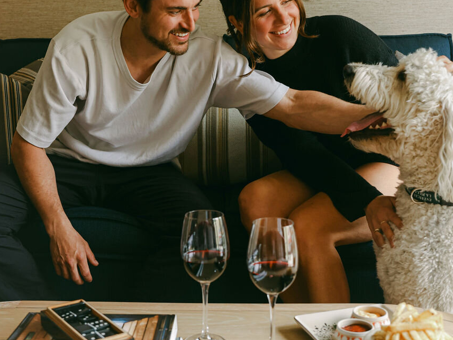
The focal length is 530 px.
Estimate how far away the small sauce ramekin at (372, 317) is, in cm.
90.6
